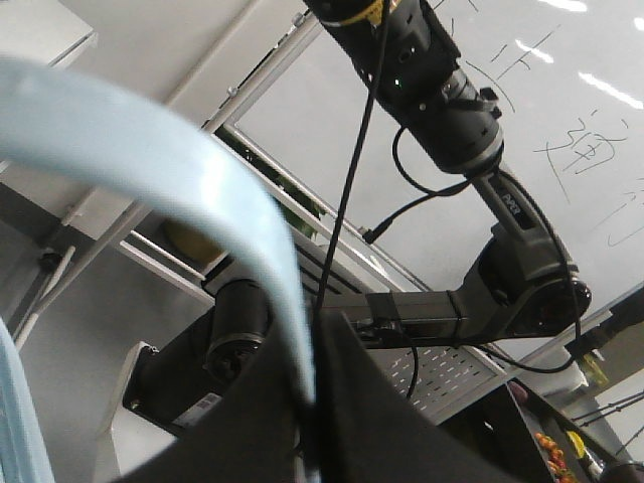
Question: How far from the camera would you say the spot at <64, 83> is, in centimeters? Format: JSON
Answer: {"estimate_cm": 6.3}

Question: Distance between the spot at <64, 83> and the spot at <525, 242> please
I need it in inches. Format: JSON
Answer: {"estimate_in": 17.5}

